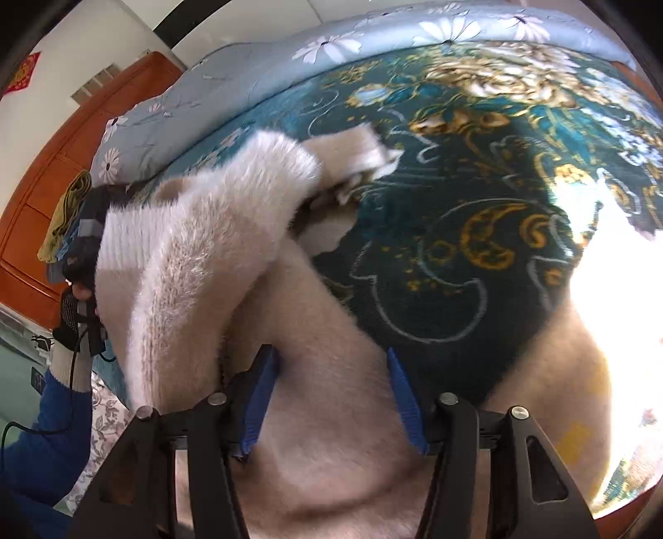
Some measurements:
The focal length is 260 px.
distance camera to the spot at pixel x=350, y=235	187 millimeters
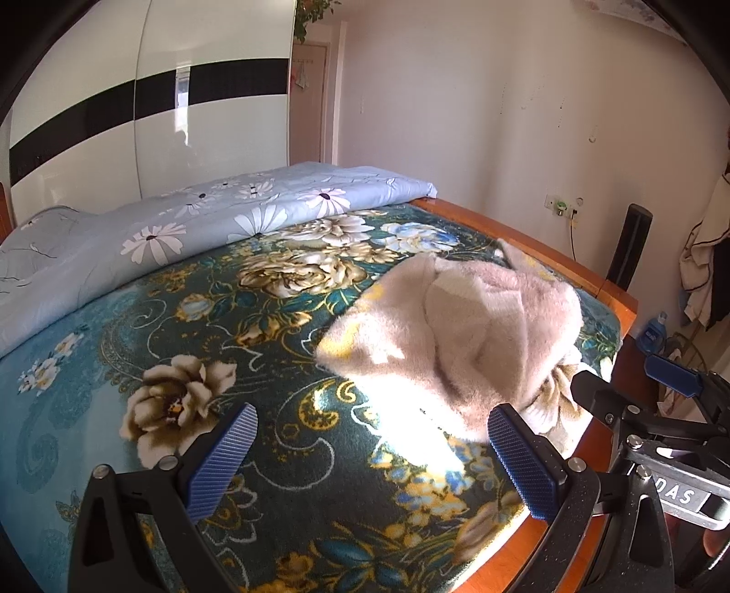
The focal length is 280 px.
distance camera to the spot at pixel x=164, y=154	1101 millimeters
